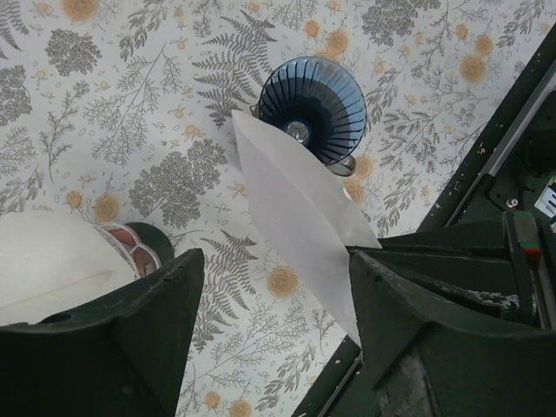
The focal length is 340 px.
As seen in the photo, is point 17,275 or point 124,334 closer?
point 124,334

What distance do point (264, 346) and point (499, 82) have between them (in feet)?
1.651

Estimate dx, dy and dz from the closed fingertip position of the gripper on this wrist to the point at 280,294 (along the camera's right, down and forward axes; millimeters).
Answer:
(3, 88, 294)

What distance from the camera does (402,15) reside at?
0.470m

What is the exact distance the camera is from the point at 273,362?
0.441 m

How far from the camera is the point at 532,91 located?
0.501m

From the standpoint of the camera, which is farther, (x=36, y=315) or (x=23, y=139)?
(x=23, y=139)

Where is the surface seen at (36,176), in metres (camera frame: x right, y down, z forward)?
(-0.292, -0.042, 0.403)

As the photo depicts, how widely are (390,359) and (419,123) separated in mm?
446

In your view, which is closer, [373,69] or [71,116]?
[71,116]

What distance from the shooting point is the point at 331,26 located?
1.495ft

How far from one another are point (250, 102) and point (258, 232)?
170 millimetres

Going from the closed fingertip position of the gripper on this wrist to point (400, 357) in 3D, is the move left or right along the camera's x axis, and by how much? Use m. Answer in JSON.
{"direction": "right", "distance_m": 0.033}

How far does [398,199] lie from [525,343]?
44.5 centimetres

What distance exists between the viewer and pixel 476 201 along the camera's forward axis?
48.3cm

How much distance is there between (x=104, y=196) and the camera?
1.358ft

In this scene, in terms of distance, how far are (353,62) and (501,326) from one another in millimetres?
456

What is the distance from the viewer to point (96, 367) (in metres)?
0.062

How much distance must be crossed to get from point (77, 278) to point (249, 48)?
14.11 inches

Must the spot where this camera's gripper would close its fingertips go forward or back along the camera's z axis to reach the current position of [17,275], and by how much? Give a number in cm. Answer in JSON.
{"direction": "forward", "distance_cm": 4.7}

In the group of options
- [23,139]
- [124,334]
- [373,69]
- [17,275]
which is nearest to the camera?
[124,334]

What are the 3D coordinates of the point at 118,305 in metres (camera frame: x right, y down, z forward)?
(-0.039, 0.023, 0.083)

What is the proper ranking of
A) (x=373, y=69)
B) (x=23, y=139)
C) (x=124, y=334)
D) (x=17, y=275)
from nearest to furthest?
(x=124, y=334) < (x=17, y=275) < (x=23, y=139) < (x=373, y=69)

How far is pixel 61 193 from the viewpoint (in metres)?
0.407

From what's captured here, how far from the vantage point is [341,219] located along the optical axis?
158 millimetres

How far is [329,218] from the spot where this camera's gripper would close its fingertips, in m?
0.029

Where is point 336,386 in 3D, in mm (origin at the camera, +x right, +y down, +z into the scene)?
(78, 236, 456)
